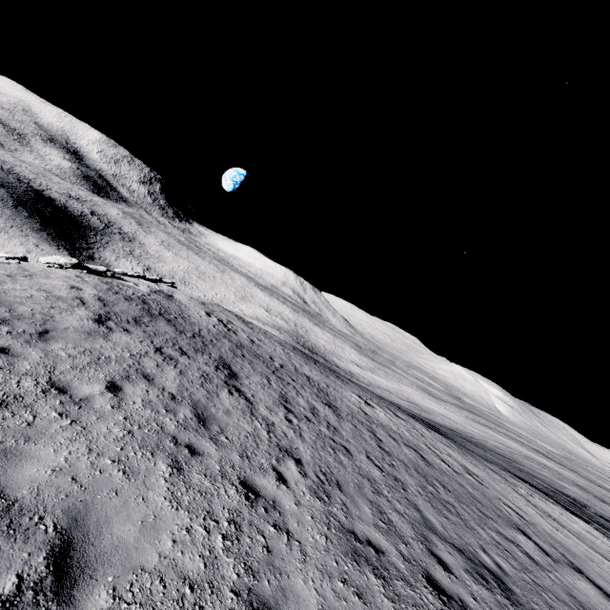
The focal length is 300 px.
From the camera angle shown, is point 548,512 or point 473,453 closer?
point 548,512

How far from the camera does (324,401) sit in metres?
14.1

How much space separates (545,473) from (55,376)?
173 ft

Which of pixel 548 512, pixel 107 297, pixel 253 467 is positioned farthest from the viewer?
pixel 548 512

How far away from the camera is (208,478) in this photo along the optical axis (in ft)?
18.1

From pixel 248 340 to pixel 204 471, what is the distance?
41.1ft

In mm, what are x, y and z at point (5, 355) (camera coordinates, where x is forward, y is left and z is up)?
(5859, 5759, -961)

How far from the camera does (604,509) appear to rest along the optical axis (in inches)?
1242

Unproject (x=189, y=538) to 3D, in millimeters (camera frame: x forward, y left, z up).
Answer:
(4219, 1602, -3237)

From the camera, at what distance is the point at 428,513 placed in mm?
8805

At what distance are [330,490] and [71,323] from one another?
820 cm

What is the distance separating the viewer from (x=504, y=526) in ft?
35.9

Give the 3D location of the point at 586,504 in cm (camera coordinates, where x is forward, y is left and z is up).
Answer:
(2825, -2609, -1849)

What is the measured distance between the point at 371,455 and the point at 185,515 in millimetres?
7804

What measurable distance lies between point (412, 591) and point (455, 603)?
1067 mm

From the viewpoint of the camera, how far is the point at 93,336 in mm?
8430

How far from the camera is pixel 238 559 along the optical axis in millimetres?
4305

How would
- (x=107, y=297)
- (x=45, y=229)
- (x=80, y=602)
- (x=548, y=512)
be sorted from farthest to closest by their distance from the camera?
(x=45, y=229) > (x=548, y=512) > (x=107, y=297) > (x=80, y=602)

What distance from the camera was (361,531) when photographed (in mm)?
6387

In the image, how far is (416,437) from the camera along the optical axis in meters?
17.1

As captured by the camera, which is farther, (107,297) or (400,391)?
(400,391)

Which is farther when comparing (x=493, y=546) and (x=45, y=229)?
(x=45, y=229)

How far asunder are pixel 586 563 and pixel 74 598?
17.2 m
